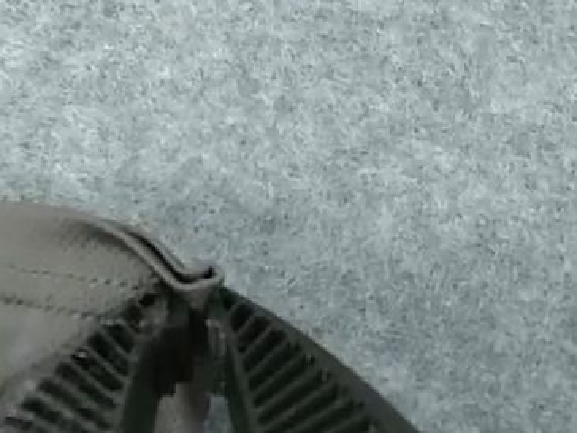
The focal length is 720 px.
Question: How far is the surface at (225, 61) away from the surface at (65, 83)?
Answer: Roughly 4.5 cm.

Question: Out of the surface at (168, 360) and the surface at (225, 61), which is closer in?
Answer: The surface at (168, 360) is closest.

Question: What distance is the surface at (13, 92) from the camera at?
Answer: Approximately 19.8 cm.

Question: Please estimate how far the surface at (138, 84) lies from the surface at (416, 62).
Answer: 7.6 cm or so.

